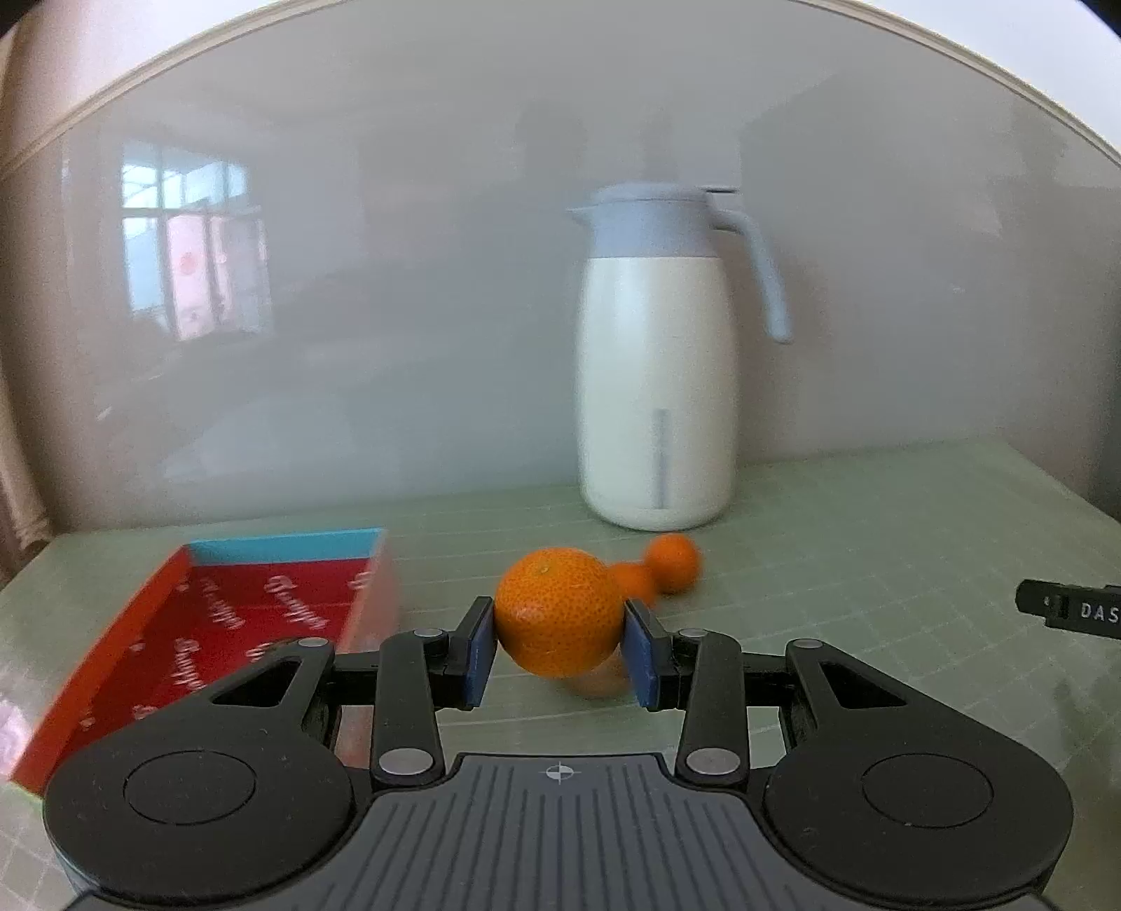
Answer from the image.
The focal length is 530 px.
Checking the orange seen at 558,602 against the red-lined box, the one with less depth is the orange.
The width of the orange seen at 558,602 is 3.3 centimeters.
